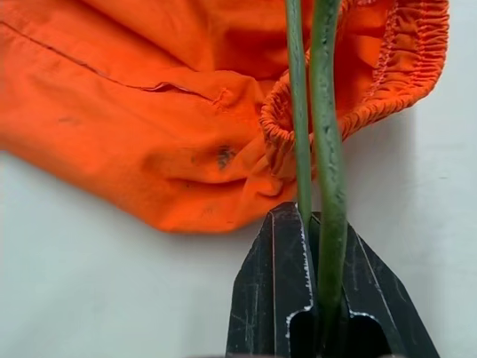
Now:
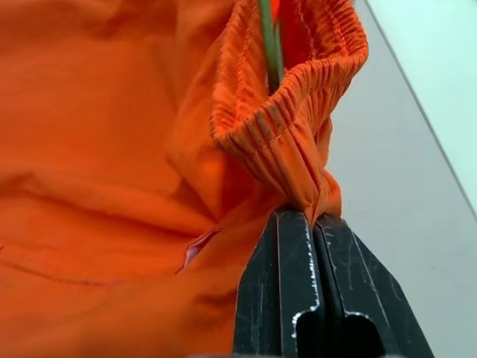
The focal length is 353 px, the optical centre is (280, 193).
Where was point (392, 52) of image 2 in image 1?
out of view
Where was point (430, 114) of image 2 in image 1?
out of view
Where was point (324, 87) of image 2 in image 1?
on the gripper
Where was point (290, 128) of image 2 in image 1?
moved
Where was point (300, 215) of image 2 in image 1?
on the gripper
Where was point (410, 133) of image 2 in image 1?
out of view
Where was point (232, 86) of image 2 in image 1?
moved
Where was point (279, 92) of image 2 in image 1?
moved
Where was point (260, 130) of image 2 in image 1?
moved
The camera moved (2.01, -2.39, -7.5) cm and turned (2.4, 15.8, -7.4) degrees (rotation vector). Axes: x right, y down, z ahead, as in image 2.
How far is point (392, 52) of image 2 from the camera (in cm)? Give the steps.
Same point in image 1: out of view, so can't triangulate
Estimated depth ≈ 35.9 cm
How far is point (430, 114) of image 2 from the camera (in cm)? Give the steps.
Same point in image 1: out of view, so can't triangulate
Estimated depth ≈ 35.0 cm
